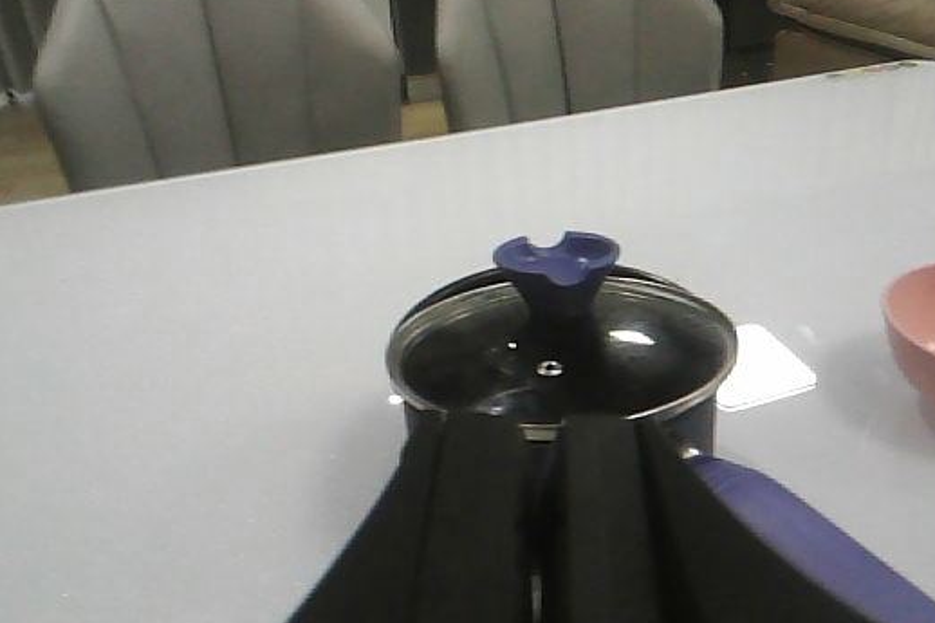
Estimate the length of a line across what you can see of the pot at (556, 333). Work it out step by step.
True size ≈ 16.9 cm
Edges: (396, 326), (734, 348)
Size in pixels = √((734 - 396)² + (348 - 326)²) = 339 px
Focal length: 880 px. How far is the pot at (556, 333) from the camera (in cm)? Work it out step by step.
Depth = focal length × true size / size in pixels = 880 × 16.9 / 339 = 43.9 cm
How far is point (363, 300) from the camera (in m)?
0.662
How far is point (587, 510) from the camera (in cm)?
9.3
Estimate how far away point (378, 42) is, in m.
1.285
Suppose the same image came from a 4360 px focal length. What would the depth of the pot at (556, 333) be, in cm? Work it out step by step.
Depth = focal length × true size / size in pixels = 4360 × 16.9 / 339 = 217.4 cm
